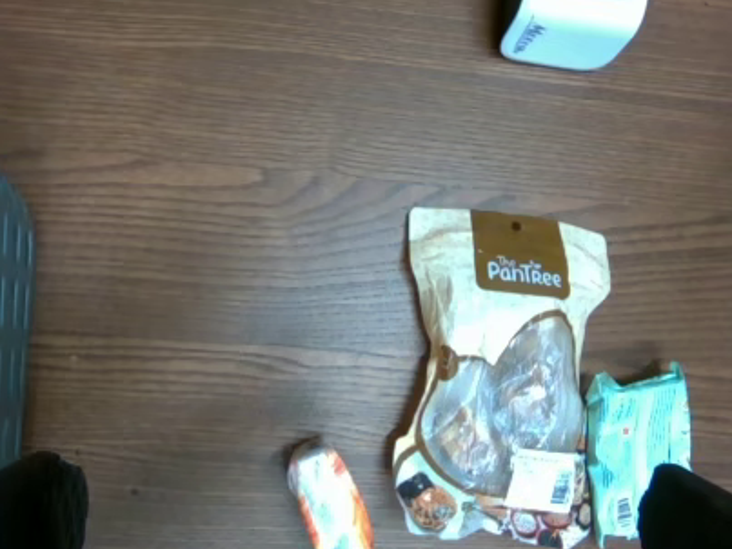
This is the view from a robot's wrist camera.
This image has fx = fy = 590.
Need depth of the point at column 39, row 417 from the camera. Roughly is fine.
37 cm, roughly.
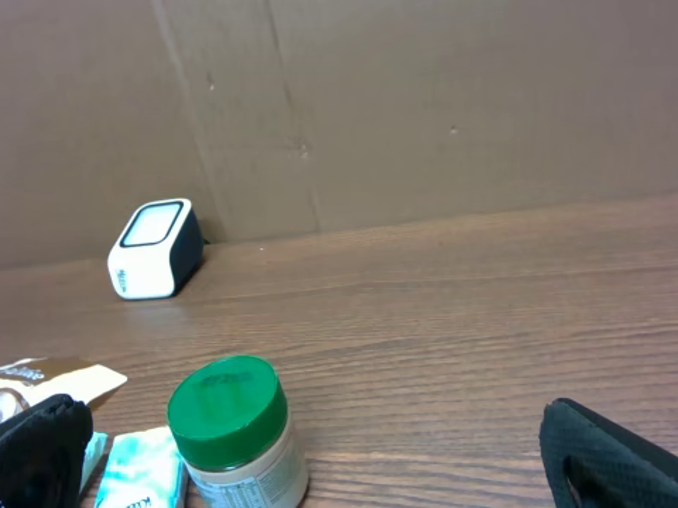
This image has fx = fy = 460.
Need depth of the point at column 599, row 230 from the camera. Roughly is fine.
51 cm, roughly.
